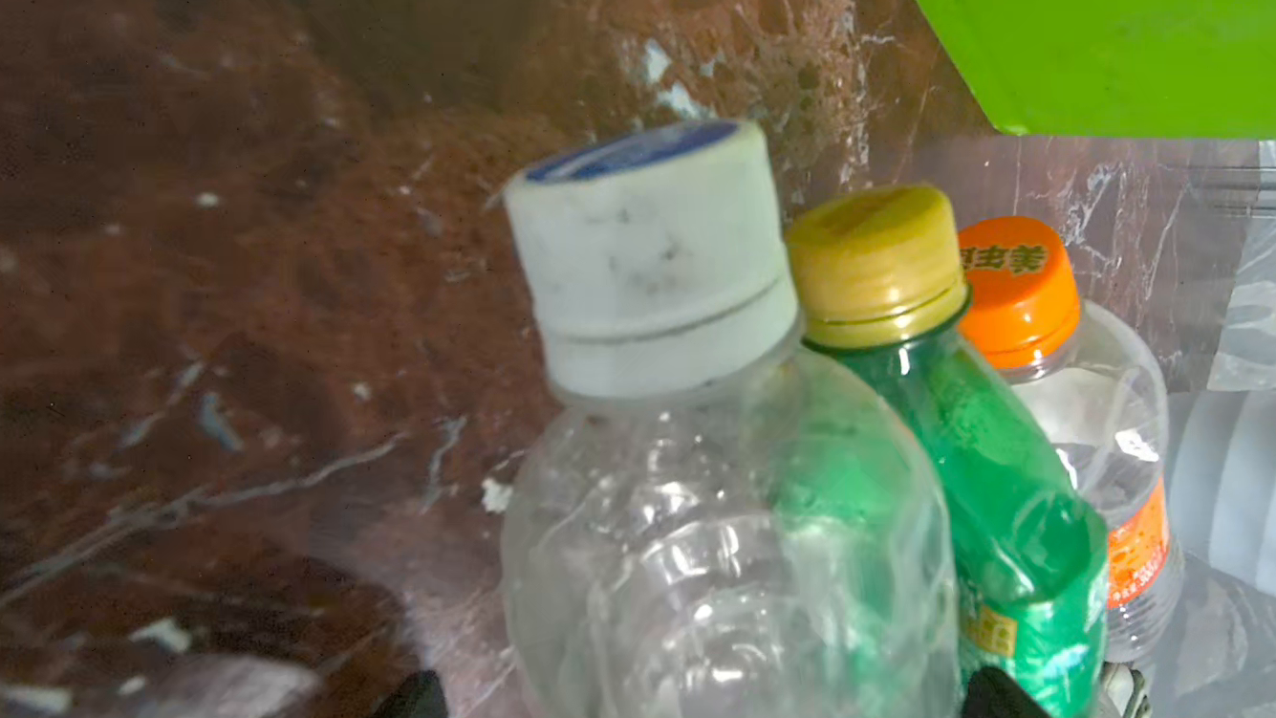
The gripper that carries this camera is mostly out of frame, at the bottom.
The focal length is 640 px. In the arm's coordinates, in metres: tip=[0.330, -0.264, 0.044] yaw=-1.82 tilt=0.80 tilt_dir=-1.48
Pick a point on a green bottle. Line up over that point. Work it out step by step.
Green bottle: at (875, 266)
Where the gripper would land: (567, 605)
Offset right in the picture ≈ 0.038 m
Offset up in the picture ≈ 0.058 m
Picture right, in the arm's axes = (cos(yaw), sin(yaw)) = (cos(-1.82), sin(-1.82)) = (-0.247, -0.969)
Picture up, in the arm's axes = (-sin(yaw), cos(yaw)) = (0.969, -0.247)
Move = offset right × picture right + offset up × picture up = 0.038 × (-0.247, -0.969) + 0.058 × (0.969, -0.247) = (0.047, -0.051) m
New position = tip + move = (0.330, -0.264) + (0.047, -0.051) = (0.377, -0.315) m
Length of the move = √(0.047² + (-0.051)²) = 0.069 m
Already lined up (within 0.02 m)? 0.069 ≥ 0.02, so no
